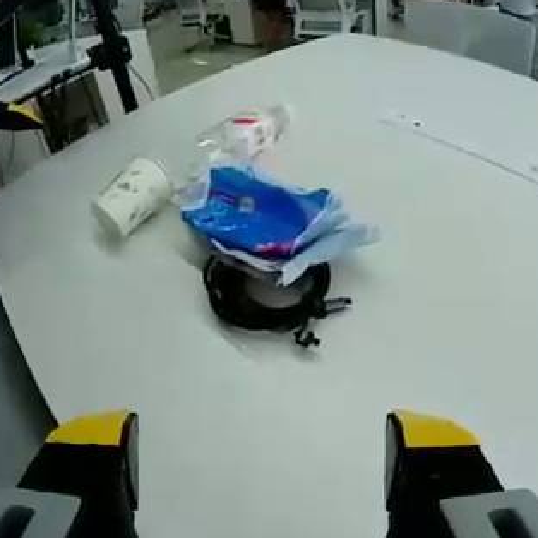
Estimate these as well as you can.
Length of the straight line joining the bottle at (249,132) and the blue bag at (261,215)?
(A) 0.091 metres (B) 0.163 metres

B

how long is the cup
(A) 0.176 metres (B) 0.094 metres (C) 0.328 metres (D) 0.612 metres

B

